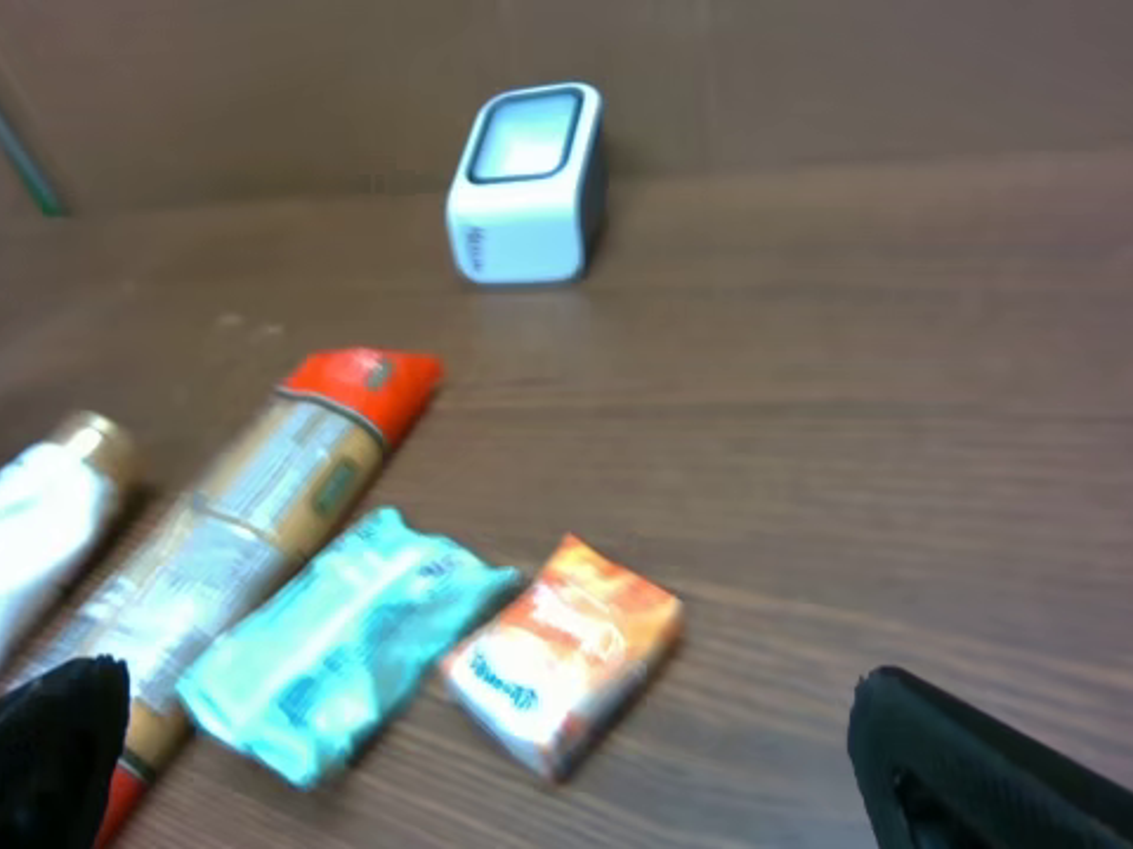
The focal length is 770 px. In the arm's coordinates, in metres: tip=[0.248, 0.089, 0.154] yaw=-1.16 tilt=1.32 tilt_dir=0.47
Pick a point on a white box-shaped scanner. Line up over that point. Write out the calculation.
White box-shaped scanner: at (525, 211)
Where the gripper would land: below the picture
Error right in the picture ~ -0.008 m
Error up in the picture ~ 0.402 m
Picture right, in the arm's axes = (cos(yaw), sin(yaw)) = (cos(-1.16), sin(-1.16)) = (0.399, -0.917)
Picture up, in the arm's axes = (-sin(yaw), cos(yaw)) = (0.917, 0.399)
Move = error right * picture right + error up * picture up = -0.008 * (0.399, -0.917) + 0.402 * (0.917, 0.399) = (0.365, 0.168) m
Target = tip + move = (0.248, 0.089) + (0.365, 0.168) = (0.613, 0.257) m
Distance to move = sqrt(0.365**2 + 0.168**2) = 0.402 m
Lined up to begin with (within 0.02 m)? 0.402 >= 0.02, so no
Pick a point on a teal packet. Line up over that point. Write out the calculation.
Teal packet: at (298, 682)
Where the gripper would land: below the picture
Error right in the picture ~ -0.102 m
Error up in the picture ~ 0.098 m
Picture right, in the arm's axes = (cos(yaw), sin(yaw)) = (cos(-1.16), sin(-1.16)) = (0.399, -0.917)
Picture up, in the arm's axes = (-sin(yaw), cos(yaw)) = (0.917, 0.399)
Move = error right * picture right + error up * picture up = -0.102 * (0.399, -0.917) + 0.098 * (0.917, 0.399) = (0.049, 0.133) m
Target = tip + move = (0.248, 0.089) + (0.049, 0.133) = (0.297, 0.222) m
Distance to move = sqrt(0.049**2 + 0.133**2) = 0.142 m
Lined up to begin with (within 0.02 m)? 0.142 >= 0.02, so no
